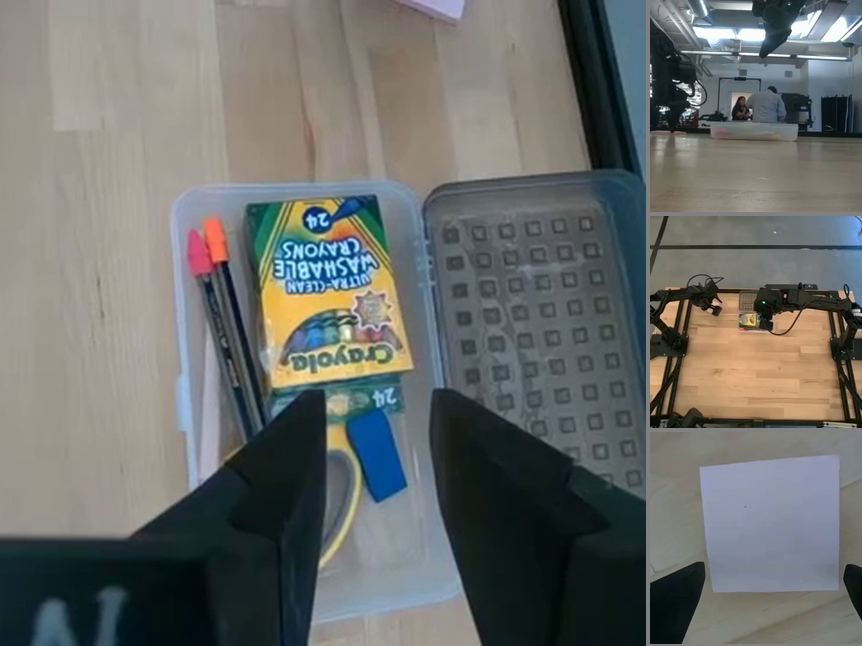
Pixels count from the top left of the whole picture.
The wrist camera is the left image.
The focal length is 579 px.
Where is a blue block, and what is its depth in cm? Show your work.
Position in the image: (375, 454)
Edges: (362, 414), (393, 495)
Span in the image = √((393 − 362)² + (495 − 414)²) = 87 px
Actual span ≈ 4.8 cm
Depth = focal length × actual span ÷ span in the image = 579 × 4.8 ÷ 87 = 31.9 cm
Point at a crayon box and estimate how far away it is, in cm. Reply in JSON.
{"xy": [327, 294], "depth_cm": 29.4}
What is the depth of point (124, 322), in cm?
30.7
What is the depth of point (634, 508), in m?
0.063
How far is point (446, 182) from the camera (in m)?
0.365
